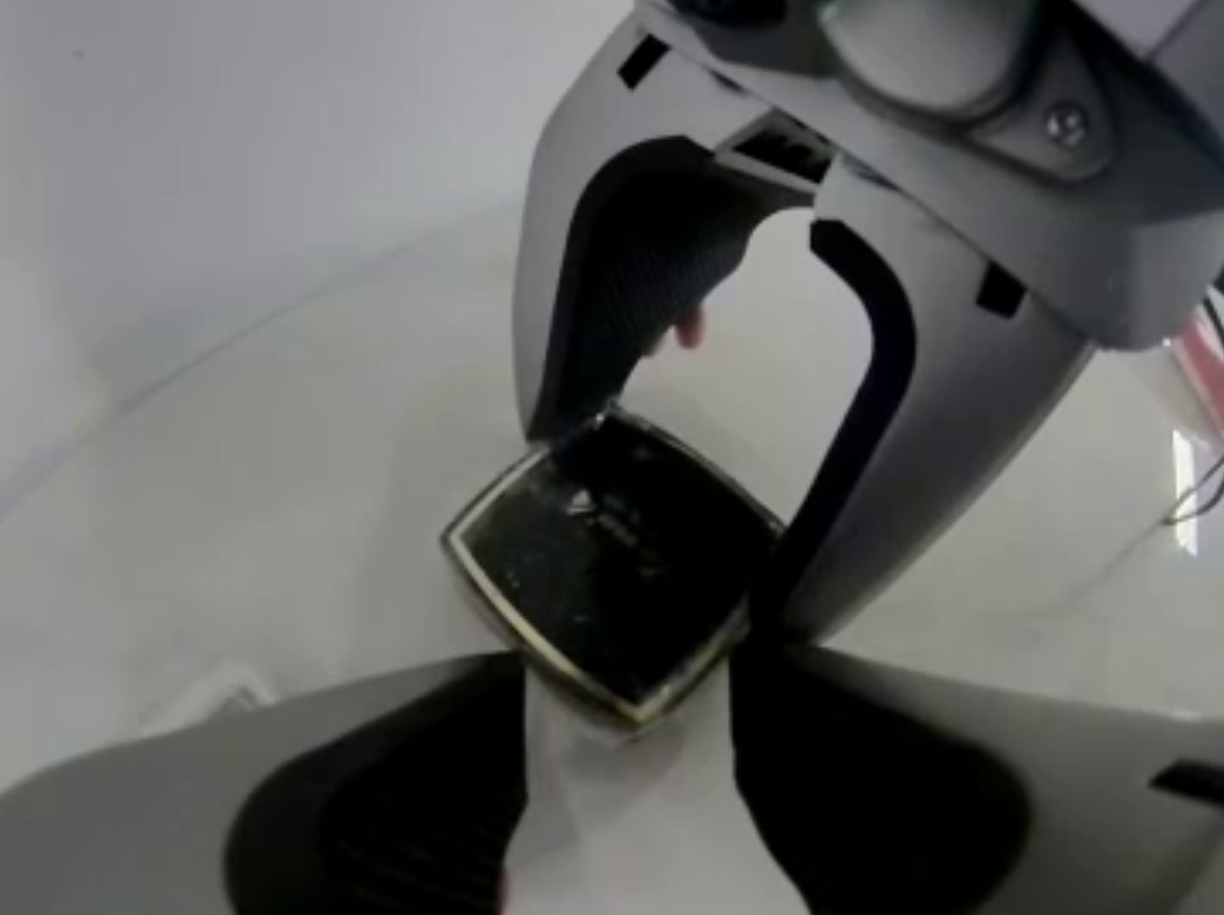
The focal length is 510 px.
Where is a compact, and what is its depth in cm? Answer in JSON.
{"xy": [612, 577], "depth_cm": 10.6}
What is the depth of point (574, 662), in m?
0.09
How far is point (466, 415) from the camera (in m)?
0.15
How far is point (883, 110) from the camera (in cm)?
7.4
